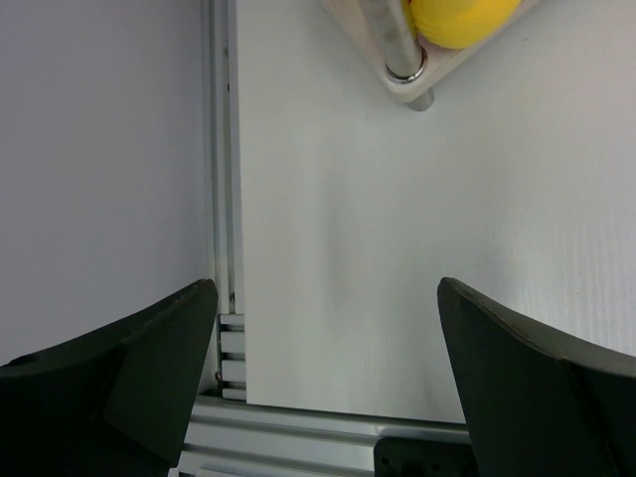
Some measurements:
> Where along the depth axis is the point at column 255, row 167, counting from the camera? Roughly is fine.
393 mm.
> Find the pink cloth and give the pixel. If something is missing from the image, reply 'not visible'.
not visible
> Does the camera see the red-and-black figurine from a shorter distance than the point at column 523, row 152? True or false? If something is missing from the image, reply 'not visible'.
not visible
> Does the gap between the lens and the shelf post exceed 100 mm? True or false? If something is missing from the image, reply 'not visible'.
True.
> Which is closest to the camera between the point at column 424, row 393 and the point at column 470, row 293?
The point at column 470, row 293.
